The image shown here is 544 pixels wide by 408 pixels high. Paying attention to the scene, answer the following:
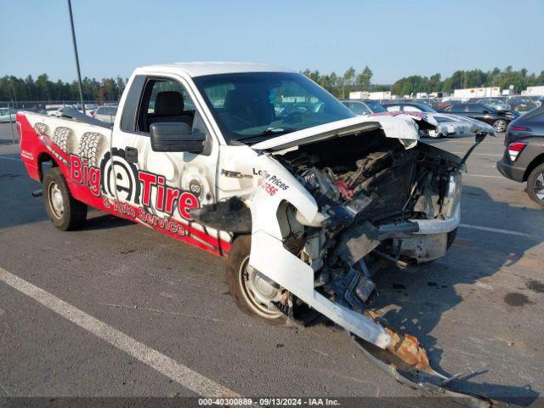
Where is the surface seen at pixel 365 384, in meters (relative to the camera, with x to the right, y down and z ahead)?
(0.58, 1.11, 2.81)

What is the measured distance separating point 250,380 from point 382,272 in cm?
205

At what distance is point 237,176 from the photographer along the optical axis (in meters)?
3.42

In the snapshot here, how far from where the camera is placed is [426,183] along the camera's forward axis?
13.3ft

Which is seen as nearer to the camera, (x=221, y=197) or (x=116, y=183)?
(x=221, y=197)

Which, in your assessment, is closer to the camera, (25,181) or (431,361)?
(431,361)

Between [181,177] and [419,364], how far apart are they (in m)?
2.35

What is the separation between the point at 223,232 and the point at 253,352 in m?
0.99

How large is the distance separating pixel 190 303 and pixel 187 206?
83 cm

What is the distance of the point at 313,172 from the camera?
321cm

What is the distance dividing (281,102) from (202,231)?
151 cm

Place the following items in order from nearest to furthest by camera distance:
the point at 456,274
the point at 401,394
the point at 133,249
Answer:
the point at 401,394
the point at 456,274
the point at 133,249

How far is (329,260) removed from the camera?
10.4 ft

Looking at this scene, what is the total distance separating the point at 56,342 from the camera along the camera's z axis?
3.33m

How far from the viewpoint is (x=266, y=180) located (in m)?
3.11

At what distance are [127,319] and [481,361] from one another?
8.60ft

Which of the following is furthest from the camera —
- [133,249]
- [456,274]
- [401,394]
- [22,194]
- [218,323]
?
[22,194]

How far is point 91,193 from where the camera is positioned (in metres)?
5.13

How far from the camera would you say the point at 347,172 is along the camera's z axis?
11.7 feet

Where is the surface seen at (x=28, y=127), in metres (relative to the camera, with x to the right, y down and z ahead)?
(-3.23, -1.01, 6.06)

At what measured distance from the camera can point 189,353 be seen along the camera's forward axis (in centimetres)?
317

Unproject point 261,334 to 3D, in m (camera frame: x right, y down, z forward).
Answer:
(-0.08, 0.97, 3.39)

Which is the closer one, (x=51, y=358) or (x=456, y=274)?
(x=51, y=358)
